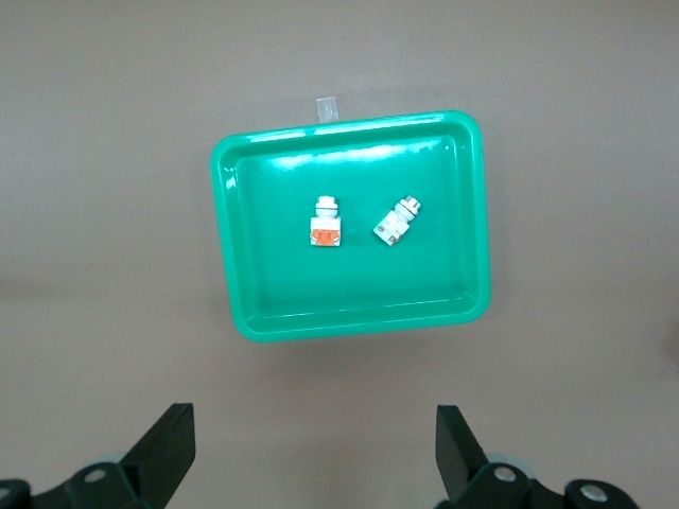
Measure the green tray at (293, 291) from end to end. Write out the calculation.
Actual size ≈ 33.1 cm
Edge pixels: (220, 241), (485, 213)
Size in the image = √((485 - 220)² + (241 - 213)²) = 266 px
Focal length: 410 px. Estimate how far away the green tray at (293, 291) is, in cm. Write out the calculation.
Distance = focal length · actual size / size in the image = 410 · 33.1 / 266 = 51.0 cm
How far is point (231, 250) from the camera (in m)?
0.517
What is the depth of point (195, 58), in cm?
50.8
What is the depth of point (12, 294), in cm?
56.4
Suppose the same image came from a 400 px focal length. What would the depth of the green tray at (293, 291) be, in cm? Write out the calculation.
Distance = focal length · actual size / size in the image = 400 · 33.1 / 266 = 49.8 cm
